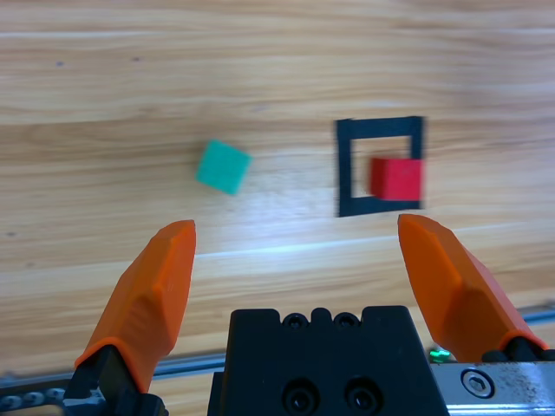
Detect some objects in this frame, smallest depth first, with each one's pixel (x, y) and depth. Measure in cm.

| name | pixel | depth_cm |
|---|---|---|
| green cube | [223, 166] | 30.4 |
| red cube | [397, 179] | 33.1 |
| black square frame | [349, 130] | 35.6 |

